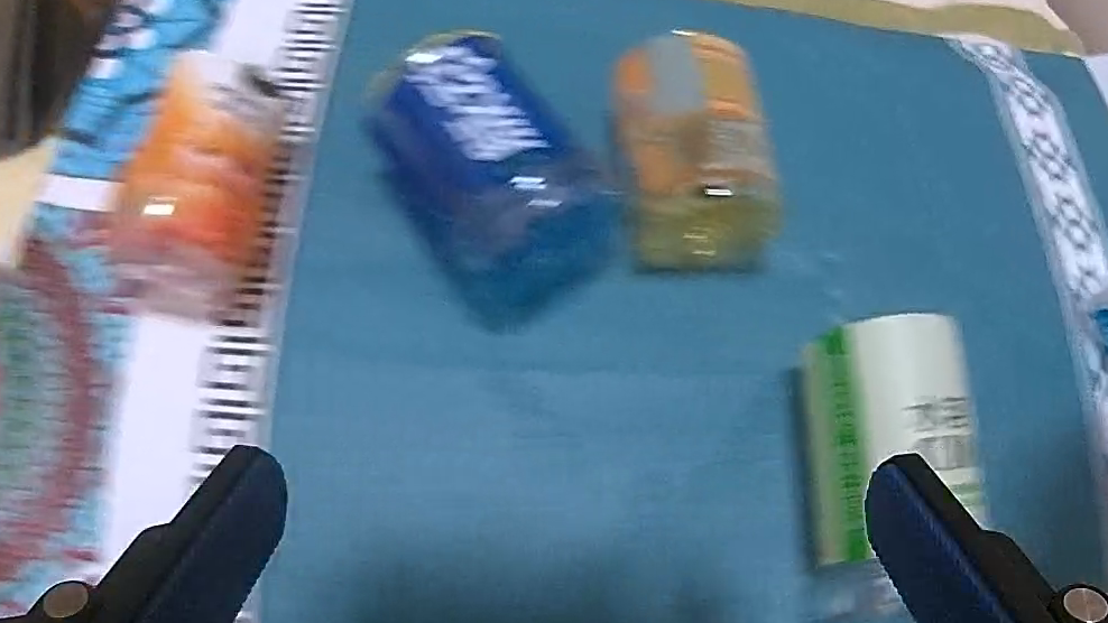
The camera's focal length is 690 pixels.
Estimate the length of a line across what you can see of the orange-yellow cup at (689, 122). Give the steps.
Real span ≈ 9.9 cm
Opposite edges: (673, 32), (716, 270)
Span in the image = sqrt((716 - 673)^2 + (270 - 32)^2) = 242 px
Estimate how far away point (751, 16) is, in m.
0.368
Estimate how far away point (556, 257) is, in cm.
25.2
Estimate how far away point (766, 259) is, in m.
0.296
